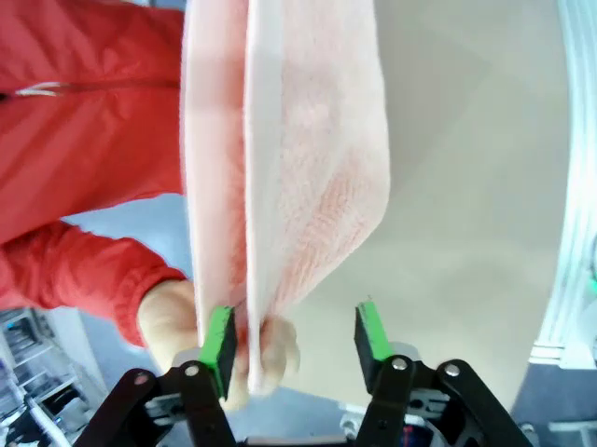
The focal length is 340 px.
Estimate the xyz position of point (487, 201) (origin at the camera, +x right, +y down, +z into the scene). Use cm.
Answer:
(28.5, -4.1, 45.4)

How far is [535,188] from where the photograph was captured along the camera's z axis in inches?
16.41

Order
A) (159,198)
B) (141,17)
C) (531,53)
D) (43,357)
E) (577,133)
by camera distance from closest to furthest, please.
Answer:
1. (531,53)
2. (141,17)
3. (577,133)
4. (159,198)
5. (43,357)

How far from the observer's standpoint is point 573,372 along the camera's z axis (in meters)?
1.221

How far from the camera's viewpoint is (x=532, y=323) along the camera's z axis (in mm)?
463

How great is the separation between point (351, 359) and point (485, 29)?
2.046 ft

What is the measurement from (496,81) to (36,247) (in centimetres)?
70.9

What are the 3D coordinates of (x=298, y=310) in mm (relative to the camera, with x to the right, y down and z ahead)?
(0, 159, 642)

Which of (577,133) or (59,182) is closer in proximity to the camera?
(59,182)

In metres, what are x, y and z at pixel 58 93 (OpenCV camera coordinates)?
(-0.304, -0.172, 0.328)

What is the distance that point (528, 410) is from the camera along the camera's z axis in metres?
1.360

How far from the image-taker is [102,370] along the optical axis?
2.959 m

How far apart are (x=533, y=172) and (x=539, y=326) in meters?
0.262

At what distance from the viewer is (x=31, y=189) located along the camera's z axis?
1.096 feet

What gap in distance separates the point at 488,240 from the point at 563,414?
1797 mm

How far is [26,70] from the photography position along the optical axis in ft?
0.930

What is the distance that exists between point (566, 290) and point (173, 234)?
1.904 metres

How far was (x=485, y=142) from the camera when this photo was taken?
43.3 centimetres

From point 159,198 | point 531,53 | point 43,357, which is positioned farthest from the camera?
point 43,357

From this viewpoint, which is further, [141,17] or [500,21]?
[141,17]

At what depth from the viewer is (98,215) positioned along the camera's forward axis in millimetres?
2239

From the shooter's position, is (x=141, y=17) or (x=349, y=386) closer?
(x=141, y=17)

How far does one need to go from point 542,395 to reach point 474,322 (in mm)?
1486
